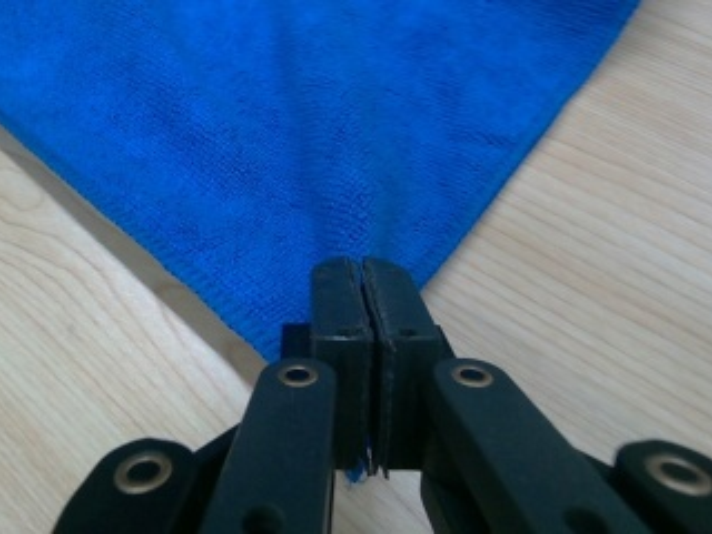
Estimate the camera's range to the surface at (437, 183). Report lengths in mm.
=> 156
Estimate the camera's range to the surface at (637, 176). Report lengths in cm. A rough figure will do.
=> 17
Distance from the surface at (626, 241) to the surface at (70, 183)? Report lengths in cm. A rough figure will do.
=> 18
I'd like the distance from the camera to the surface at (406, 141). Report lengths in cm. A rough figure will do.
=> 17
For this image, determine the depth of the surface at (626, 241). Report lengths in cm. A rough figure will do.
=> 16
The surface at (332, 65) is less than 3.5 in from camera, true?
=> No
